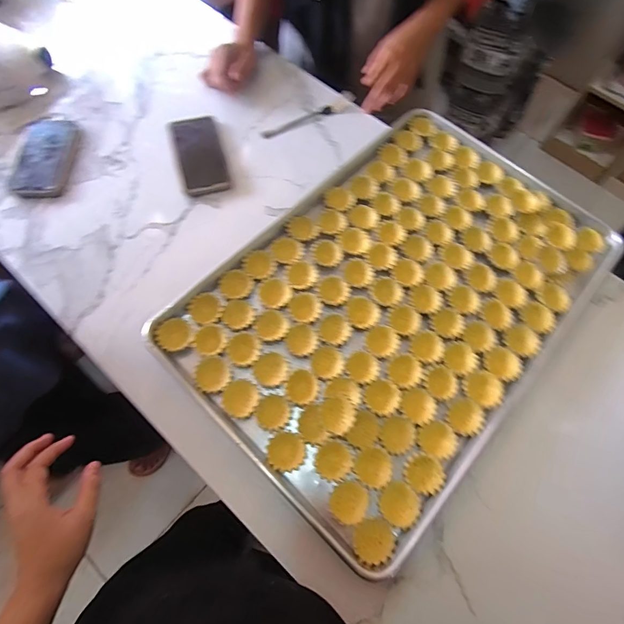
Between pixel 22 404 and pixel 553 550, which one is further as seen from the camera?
pixel 22 404

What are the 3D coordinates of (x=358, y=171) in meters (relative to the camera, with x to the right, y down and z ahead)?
(0.075, -0.226, 0.604)

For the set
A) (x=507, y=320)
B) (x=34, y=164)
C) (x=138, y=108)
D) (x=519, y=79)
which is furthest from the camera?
(x=519, y=79)

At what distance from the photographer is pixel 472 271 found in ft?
1.77

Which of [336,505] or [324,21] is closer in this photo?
[336,505]

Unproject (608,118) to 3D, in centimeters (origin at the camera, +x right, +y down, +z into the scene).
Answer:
(124.1, -81.1, 154.5)

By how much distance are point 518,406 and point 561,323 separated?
0.455 ft

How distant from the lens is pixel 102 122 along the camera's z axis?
63.2 centimetres

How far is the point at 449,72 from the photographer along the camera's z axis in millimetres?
1479

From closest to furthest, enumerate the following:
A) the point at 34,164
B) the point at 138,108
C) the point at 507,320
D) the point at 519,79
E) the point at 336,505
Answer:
the point at 336,505, the point at 507,320, the point at 34,164, the point at 138,108, the point at 519,79

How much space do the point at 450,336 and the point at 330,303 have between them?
0.17 meters

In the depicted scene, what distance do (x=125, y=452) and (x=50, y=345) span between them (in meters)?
0.62

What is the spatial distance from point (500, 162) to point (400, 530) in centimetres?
56.8

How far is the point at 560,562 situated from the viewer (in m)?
0.42

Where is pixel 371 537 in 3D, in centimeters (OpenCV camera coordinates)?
(6.5, 24.4, 41.1)

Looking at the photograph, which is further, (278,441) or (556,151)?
(556,151)

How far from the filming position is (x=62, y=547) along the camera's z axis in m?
0.35

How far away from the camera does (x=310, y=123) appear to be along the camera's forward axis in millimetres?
658

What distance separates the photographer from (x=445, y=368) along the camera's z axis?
48.1 centimetres

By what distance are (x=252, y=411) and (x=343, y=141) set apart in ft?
1.53

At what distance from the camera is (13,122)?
25.45 inches

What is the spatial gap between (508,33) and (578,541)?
144.2 centimetres

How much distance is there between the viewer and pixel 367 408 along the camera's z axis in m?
0.46
